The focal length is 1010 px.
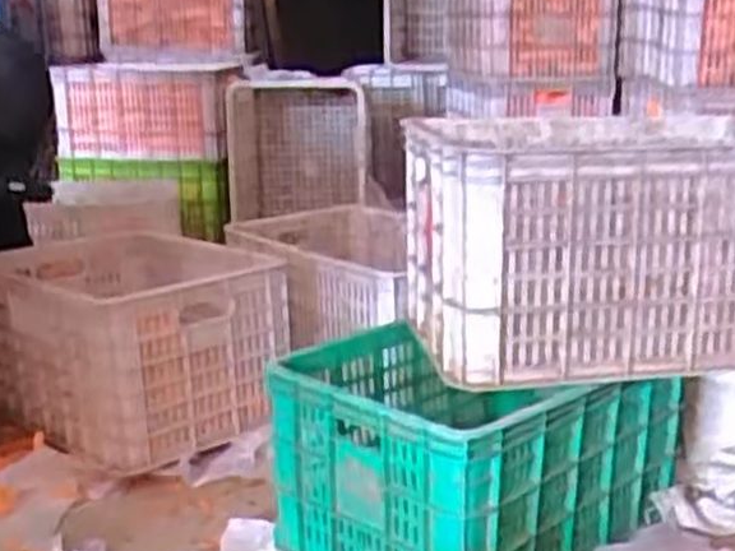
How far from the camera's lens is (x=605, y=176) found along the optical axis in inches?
44.04

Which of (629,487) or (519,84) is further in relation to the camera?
(519,84)

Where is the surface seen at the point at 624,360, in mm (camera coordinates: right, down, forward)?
(305, 101, 1177)

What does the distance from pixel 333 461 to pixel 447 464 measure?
0.627 ft

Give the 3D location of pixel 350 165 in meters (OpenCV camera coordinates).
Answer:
(-0.047, -0.309, 2.831)

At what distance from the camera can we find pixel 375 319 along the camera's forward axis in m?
1.68

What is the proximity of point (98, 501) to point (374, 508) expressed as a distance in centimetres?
49.6

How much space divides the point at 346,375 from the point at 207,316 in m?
0.33

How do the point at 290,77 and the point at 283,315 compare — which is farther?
the point at 290,77

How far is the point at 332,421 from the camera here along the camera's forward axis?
118.0cm

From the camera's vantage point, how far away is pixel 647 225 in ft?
3.75

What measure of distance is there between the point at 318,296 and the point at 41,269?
566 millimetres

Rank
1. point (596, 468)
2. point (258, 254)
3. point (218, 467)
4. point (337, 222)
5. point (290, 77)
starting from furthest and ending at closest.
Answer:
point (290, 77) → point (337, 222) → point (258, 254) → point (218, 467) → point (596, 468)

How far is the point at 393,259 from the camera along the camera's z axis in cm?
213.2

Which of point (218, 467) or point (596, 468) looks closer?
point (596, 468)

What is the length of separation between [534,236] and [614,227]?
9.7cm

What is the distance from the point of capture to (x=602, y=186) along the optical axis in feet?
3.68

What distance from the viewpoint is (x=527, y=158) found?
3.661ft

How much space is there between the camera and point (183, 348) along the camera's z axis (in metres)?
1.54

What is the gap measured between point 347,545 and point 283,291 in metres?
0.55

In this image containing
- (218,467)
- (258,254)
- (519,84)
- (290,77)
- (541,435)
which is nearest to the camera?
(541,435)

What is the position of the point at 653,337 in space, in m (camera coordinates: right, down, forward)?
(0.339, 0.073, 1.174)

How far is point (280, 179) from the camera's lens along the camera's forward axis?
9.200 feet
